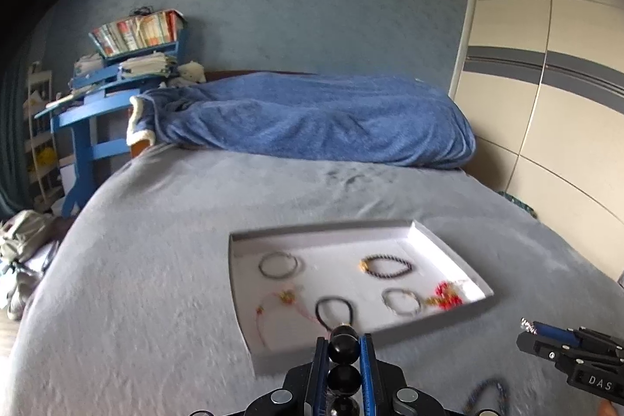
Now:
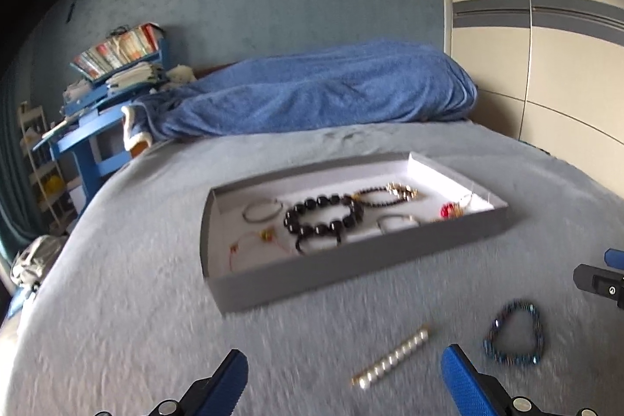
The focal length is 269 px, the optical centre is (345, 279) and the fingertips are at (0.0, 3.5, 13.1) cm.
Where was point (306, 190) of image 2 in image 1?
[318, 247]
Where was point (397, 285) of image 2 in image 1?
[399, 362]
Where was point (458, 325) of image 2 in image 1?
[444, 398]
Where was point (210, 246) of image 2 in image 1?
[239, 309]
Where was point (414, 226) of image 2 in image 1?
[416, 313]
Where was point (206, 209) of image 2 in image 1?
[229, 261]
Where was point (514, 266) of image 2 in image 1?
[490, 346]
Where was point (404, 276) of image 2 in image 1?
[405, 353]
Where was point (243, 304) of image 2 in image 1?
[275, 370]
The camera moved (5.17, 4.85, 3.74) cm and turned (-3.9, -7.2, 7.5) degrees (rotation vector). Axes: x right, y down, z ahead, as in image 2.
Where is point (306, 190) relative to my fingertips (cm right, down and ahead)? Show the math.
Same point in image 1: (318, 247)
Lens distortion: small
Corrected for the turn = (318, 247) rotated by (3.9, 7.2, -7.5) degrees = (347, 230)
Parallax in x = 347 - 306 = 41 px
Pixels from centre = 347 - 345 = 2 px
Depth = (focal length * move right - pixels from centre * move ahead) / parallax = (269 * 5.17 - 2 * 3.74) / 41 = (1390.73 - 7.48) / 41 = 1383.25 / 41 = 33.7 cm
Right of the camera: about -5.1 cm
Down from the camera: about -11.7 cm
Offset = (right, down, depth) - fingertips = (-5.1, -11.7, 33.7) - (0.0, 3.5, 13.1) = (-5.1, -15.2, 20.6) cm
If I closed now, would that point be between the fingertips? no
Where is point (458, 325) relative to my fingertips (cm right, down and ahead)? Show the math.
Same point in image 1: (444, 398)
Lens distortion: too large to triangulate
Depth: about 17.4 cm
Right of the camera: about 7.9 cm
Down from the camera: about 3.2 cm
Offset = (right, down, depth) - fingertips = (7.9, 3.2, 17.4) - (0.0, 3.5, 13.1) = (7.9, -0.3, 4.3) cm
If I closed now, would that point be between the fingertips? no
